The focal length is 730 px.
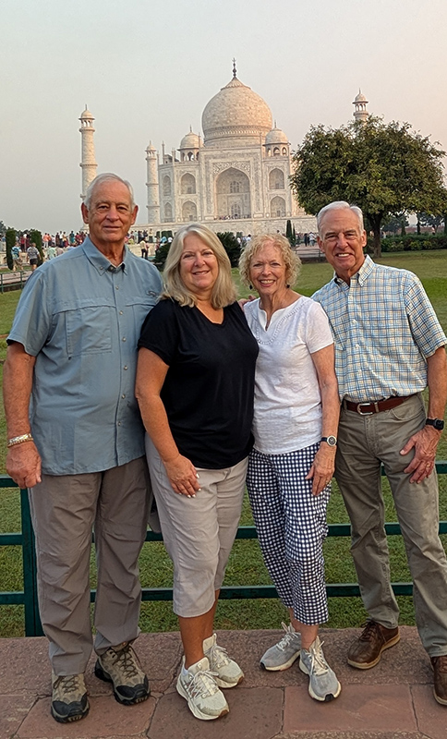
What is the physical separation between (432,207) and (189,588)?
2379 centimetres

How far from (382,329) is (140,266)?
0.87 meters

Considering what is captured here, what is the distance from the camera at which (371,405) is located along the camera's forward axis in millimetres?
2480

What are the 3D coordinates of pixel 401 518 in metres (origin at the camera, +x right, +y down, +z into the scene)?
(0.60, 0.50, 2.48)

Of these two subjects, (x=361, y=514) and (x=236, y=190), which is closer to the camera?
(x=361, y=514)

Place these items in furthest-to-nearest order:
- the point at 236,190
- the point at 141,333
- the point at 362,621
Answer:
1. the point at 236,190
2. the point at 362,621
3. the point at 141,333

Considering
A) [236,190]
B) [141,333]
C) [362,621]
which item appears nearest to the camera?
[141,333]

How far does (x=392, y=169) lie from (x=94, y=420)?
23090 mm

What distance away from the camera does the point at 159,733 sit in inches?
87.7

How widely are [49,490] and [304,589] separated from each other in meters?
0.90

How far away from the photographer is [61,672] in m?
2.40

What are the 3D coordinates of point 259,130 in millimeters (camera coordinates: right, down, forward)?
(2831, -18527, 56938)

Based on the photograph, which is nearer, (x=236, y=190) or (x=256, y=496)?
(x=256, y=496)

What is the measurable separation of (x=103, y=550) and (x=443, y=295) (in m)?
10.4

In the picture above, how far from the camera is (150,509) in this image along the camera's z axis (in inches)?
102

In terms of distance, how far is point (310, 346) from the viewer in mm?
2416

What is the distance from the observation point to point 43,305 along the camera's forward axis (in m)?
2.34

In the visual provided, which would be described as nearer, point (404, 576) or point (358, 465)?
point (358, 465)

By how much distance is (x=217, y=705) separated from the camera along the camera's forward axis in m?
2.30

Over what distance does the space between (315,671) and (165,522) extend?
69 centimetres

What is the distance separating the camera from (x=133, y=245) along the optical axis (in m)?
38.4

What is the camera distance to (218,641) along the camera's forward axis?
2.76 meters

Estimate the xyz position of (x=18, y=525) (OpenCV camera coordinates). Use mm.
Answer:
(-1256, 951, 4484)
